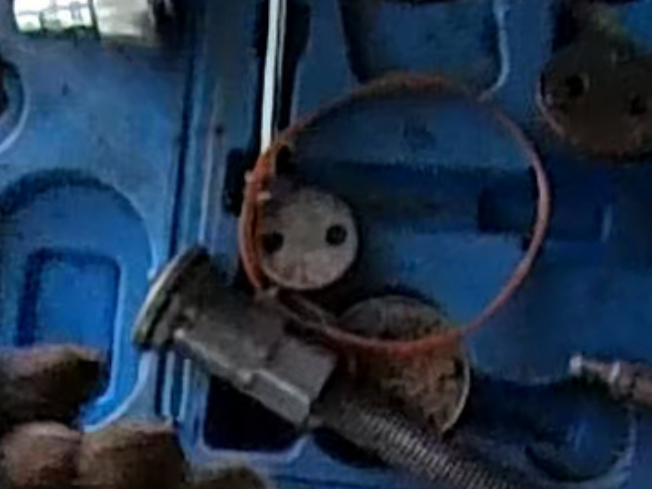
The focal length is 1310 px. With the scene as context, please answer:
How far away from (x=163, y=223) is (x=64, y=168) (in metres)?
0.04

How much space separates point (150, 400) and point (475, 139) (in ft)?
0.41

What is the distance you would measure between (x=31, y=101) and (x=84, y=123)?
18mm

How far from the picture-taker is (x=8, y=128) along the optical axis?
0.41 metres

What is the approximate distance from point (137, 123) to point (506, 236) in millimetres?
117

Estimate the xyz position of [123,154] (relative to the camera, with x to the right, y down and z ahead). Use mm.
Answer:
(-62, -28, 403)

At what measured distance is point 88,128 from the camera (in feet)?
1.33

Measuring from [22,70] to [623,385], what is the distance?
20.5 centimetres

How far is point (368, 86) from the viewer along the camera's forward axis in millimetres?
389

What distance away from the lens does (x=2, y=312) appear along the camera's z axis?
0.42 m

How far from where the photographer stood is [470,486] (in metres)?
0.37

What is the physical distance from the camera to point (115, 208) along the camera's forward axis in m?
0.41

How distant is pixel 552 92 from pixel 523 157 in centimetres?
2.0

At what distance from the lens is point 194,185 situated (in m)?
0.40

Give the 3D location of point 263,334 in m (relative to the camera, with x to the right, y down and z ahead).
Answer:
(-0.017, 0.025, 0.364)

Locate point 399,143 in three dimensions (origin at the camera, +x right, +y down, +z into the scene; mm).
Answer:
(22, -30, 388)

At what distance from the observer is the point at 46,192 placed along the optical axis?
411mm

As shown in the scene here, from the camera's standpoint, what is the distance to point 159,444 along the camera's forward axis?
263 mm
